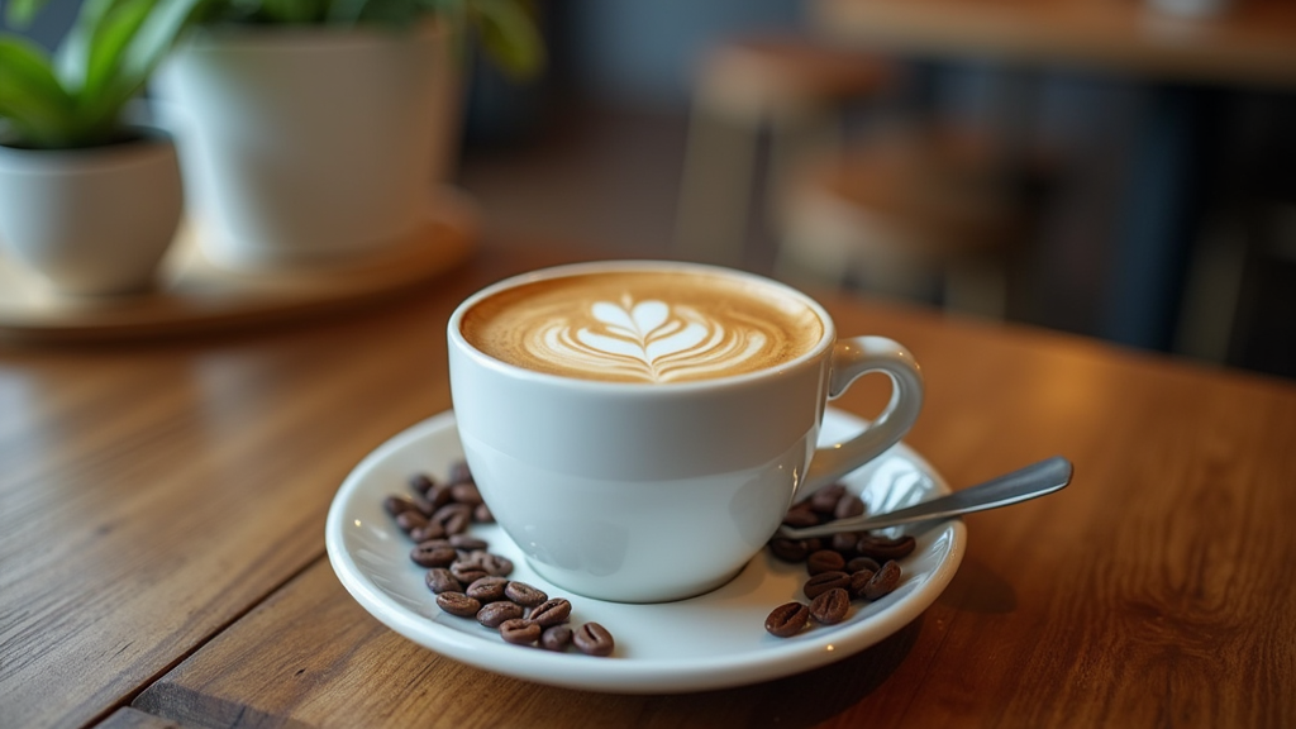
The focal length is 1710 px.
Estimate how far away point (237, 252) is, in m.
0.68
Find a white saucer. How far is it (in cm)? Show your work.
Location: (637, 632)
Edges: (336, 570), (932, 601)
Size in the image = √((932 − 336)² + (601 − 570)²) = 597 px
Actual size ≈ 14.7 cm
Distance from the camera = focal length × actual size / size in the image = 1710 × 14.7 / 597 = 42.1 cm
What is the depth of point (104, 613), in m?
0.44
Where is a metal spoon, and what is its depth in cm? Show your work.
Location: (957, 500)
Edges: (777, 535), (1071, 471)
Size in the image = √((1071 − 777)² + (535 − 471)²) = 301 px
Actual size ≈ 8.0 cm
Distance from the camera = focal length × actual size / size in the image = 1710 × 8.0 / 301 = 45.4 cm
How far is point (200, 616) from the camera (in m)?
0.44
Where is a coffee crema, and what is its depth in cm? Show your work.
Location: (642, 327)
Edges: (461, 324), (823, 327)
Size in the image = √((823 − 461)² + (327 − 324)²) = 362 px
Actual size ≈ 9.6 cm
Distance from the camera = focal length × actual size / size in the image = 1710 × 9.6 / 362 = 45.3 cm
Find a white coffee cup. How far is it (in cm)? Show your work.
Location: (657, 436)
Edges: (467, 456), (922, 401)
Size in the image = √((922 − 467)² + (456 − 401)²) = 458 px
Actual size ≈ 11.2 cm
Distance from the camera = focal length × actual size / size in the image = 1710 × 11.2 / 458 = 41.8 cm
